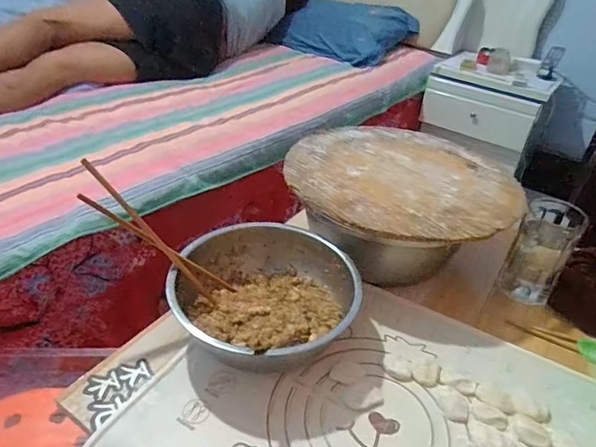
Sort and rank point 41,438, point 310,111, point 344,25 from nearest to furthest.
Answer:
1. point 41,438
2. point 310,111
3. point 344,25

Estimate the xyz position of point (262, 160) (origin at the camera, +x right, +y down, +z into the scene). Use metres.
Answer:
(-0.093, -0.164, 1.165)

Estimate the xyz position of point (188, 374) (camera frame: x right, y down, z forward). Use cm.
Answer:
(-12.7, 17.5, 51.7)

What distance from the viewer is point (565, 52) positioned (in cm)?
178.7

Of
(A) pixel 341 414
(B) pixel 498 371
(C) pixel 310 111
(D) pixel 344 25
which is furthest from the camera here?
(D) pixel 344 25

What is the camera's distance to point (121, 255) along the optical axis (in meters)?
0.917

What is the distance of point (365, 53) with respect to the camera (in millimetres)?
1802

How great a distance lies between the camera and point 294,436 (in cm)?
46.3

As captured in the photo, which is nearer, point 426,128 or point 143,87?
point 143,87

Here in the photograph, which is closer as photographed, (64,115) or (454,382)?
(454,382)

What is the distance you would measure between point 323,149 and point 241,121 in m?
0.542

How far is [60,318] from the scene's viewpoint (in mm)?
864

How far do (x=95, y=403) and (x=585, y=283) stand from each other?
0.683m

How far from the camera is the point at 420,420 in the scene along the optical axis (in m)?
0.487

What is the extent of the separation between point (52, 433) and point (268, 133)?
84.3 centimetres

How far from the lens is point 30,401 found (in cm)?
71.4

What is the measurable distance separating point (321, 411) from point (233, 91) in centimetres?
121.3

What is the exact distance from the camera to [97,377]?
50.5 centimetres

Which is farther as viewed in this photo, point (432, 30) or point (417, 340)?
point (432, 30)

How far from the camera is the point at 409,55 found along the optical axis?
1.872 metres

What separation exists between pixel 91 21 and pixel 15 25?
208 mm

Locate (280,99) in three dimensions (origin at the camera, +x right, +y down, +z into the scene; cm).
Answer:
(-5.5, -39.4, 141.1)

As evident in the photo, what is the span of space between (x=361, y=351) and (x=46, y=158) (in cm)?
83.2
